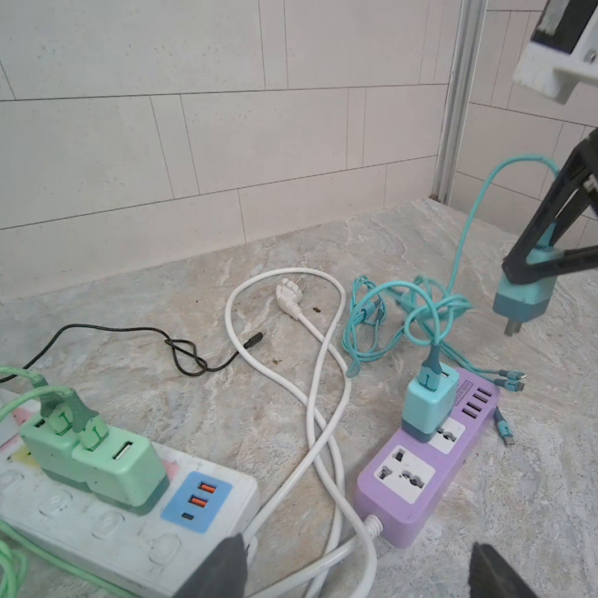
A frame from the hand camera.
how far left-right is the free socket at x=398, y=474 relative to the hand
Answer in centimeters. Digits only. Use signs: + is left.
-3.4
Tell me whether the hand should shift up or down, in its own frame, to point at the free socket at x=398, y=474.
down
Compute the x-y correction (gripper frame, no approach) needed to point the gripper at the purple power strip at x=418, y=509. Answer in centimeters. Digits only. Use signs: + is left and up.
(-4.5, -12.2)
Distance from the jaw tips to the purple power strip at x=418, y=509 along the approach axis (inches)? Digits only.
4.6
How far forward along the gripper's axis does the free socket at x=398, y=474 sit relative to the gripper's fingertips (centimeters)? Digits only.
14.0
